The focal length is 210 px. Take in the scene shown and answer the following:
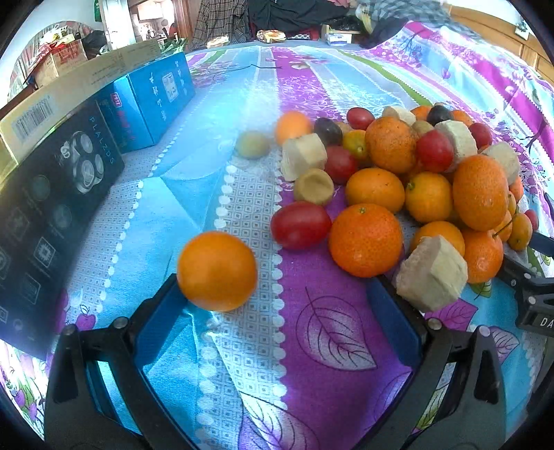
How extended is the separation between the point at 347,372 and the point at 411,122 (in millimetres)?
178

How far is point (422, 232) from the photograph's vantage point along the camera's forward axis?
98 mm

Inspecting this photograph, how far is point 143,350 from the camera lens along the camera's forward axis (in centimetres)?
5.6

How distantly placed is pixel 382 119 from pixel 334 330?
13.1cm

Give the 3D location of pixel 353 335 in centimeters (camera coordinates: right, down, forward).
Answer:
(3.8, 5.5, 8.4)

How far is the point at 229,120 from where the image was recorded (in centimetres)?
20.8

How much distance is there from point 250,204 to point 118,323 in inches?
4.02

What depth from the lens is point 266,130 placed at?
19.4 cm

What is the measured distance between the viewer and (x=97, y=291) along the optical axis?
0.092 m

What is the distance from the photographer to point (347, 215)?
0.102 meters

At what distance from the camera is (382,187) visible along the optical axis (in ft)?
0.373

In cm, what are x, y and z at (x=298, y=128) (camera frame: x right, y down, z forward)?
(2.0, -7.2, 15.7)

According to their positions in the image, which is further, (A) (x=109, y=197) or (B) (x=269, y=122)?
(B) (x=269, y=122)

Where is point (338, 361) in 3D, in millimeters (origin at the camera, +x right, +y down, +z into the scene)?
(30, 64, 76)

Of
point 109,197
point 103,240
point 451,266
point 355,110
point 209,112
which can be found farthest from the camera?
point 209,112

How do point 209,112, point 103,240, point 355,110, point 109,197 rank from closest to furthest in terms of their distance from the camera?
point 103,240 < point 109,197 < point 355,110 < point 209,112

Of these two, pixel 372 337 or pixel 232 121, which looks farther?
pixel 232 121

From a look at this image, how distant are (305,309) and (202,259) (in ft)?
0.177

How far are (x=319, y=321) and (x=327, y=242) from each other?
0.148 ft

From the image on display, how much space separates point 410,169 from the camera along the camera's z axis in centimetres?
11.3

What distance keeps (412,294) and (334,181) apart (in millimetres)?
95

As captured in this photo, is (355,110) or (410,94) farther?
(410,94)

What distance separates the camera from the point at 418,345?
2.00 inches
